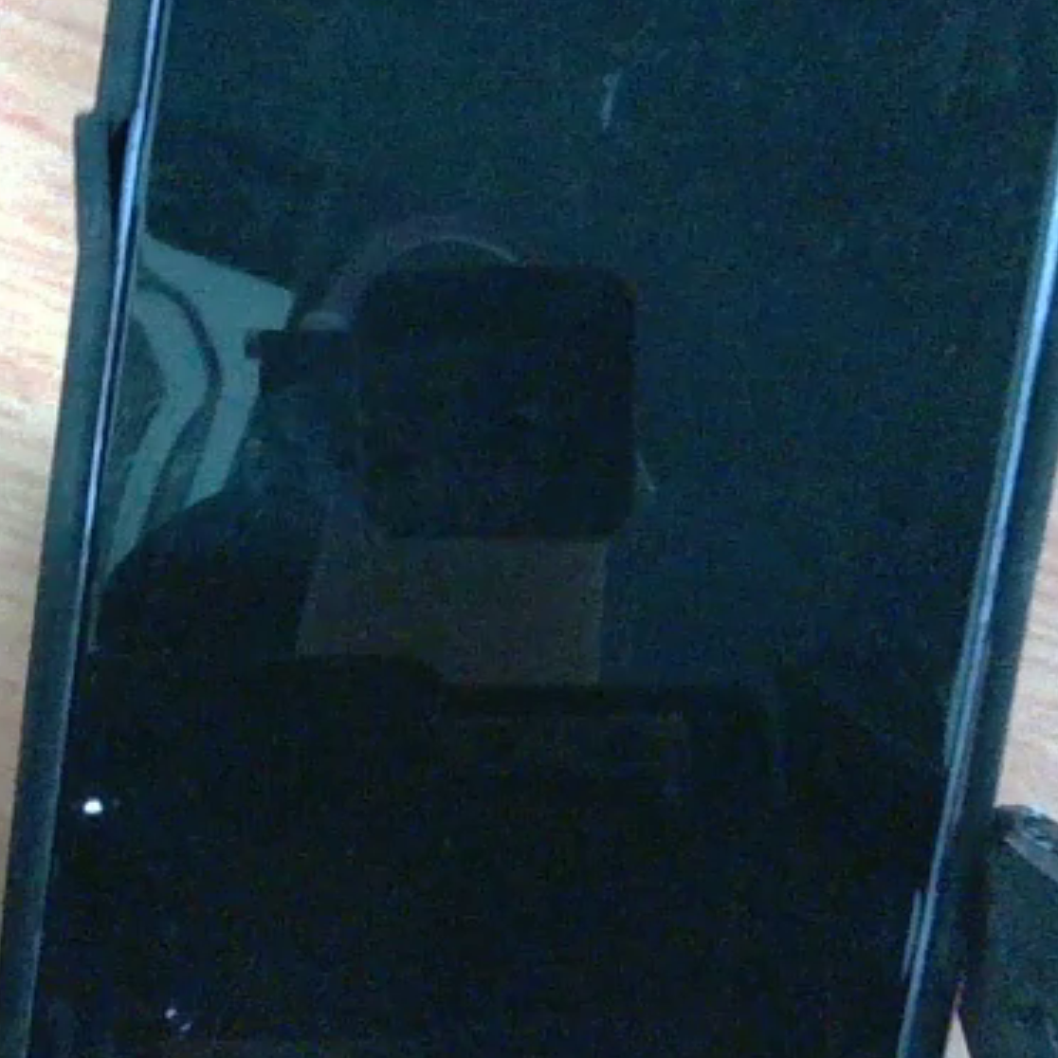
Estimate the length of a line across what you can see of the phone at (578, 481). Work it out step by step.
Actual size ≈ 8.0 cm
Opposite edges: (61, 433), (1040, 525)
Size in the image = √((1040 − 61)² + (525 − 433)²) = 983 px
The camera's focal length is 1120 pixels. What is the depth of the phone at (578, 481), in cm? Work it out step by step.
Distance = focal length × actual size / size in the image = 1120 × 8.0 / 983 = 9.1 cm
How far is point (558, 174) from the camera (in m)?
0.088
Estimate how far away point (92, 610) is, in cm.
8.9
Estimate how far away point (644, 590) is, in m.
0.089
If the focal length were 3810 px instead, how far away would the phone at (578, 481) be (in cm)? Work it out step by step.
Distance = focal length × actual size / size in the image = 3810 × 8.0 / 983 = 31.0 cm
